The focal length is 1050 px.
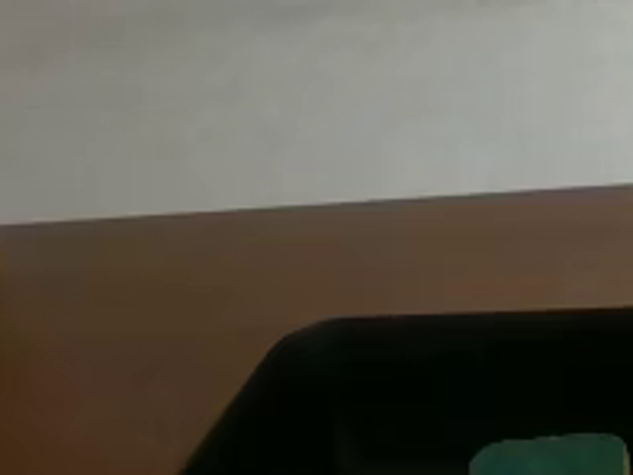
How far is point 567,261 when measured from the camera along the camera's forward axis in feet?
1.767

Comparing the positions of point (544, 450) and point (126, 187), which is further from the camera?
point (126, 187)

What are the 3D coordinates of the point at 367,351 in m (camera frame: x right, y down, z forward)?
(0.022, 0.047, 0.436)

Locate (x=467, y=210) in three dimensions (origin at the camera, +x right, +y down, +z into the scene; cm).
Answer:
(9.0, -1.7, 63.2)

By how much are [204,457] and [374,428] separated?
8.7 centimetres

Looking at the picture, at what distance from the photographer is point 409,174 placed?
2.160ft

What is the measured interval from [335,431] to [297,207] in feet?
0.898

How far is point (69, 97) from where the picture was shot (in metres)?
0.726

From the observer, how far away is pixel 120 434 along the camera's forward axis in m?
0.495

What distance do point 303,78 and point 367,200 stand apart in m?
0.083

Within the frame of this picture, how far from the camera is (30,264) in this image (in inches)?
28.13

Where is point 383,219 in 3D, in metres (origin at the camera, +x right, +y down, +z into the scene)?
(0.042, -0.011, 0.646)

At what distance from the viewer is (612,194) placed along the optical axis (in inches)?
23.70

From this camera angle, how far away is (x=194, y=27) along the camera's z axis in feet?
2.199

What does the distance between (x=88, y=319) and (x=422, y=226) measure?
0.189m

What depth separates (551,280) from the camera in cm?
52.4

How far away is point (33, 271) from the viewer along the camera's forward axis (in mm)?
702

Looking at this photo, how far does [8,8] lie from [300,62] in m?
0.184

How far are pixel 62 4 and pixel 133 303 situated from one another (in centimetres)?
19.5
